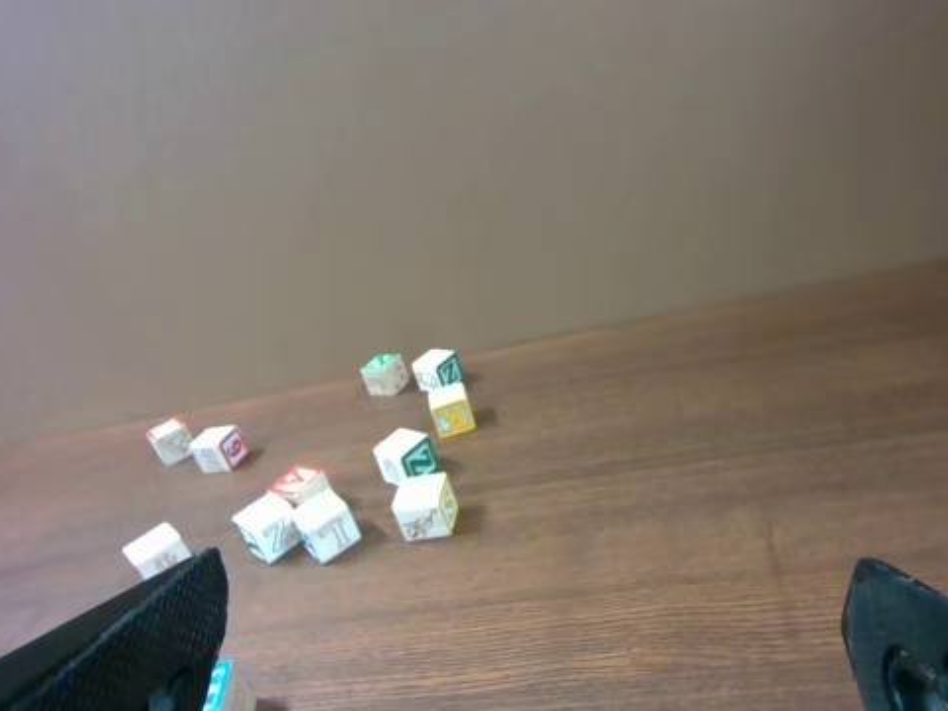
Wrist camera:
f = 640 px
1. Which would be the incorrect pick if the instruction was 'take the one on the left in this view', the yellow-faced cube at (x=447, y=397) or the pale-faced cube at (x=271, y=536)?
the yellow-faced cube
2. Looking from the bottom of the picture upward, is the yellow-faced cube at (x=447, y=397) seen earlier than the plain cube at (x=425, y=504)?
no
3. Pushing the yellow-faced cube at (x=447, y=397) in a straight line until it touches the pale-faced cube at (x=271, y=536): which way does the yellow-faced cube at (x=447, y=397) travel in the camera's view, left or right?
left
